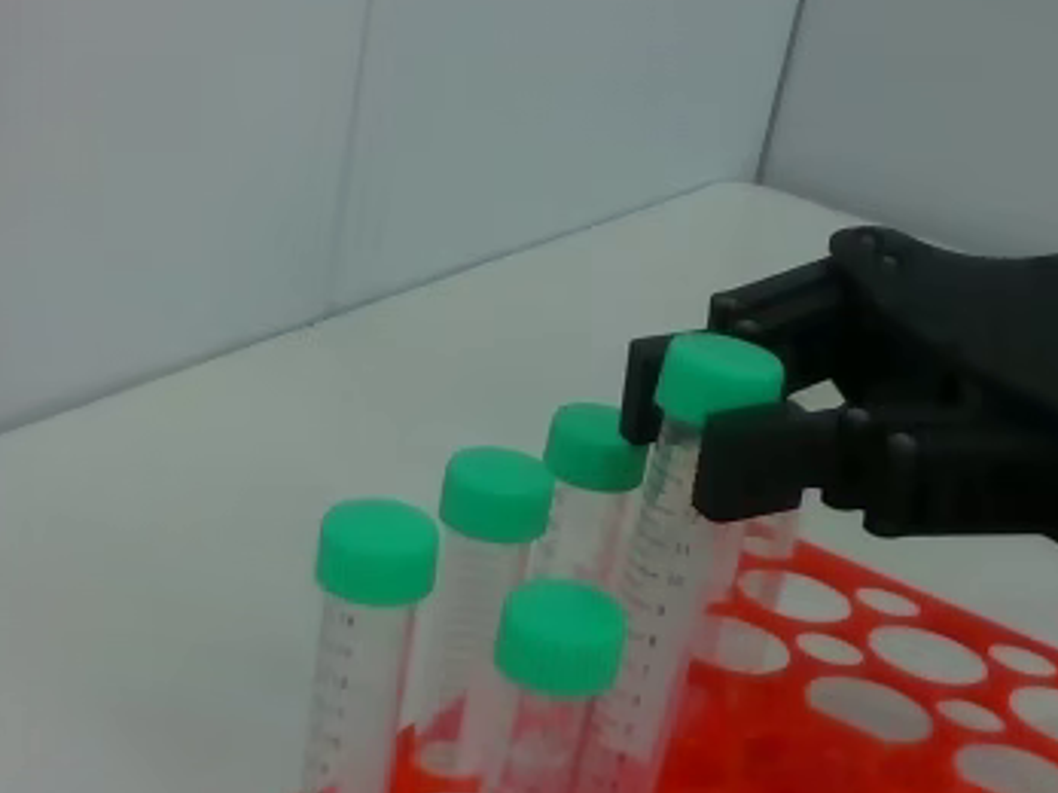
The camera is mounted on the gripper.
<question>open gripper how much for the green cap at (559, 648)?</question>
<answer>Something like 19 mm.</answer>
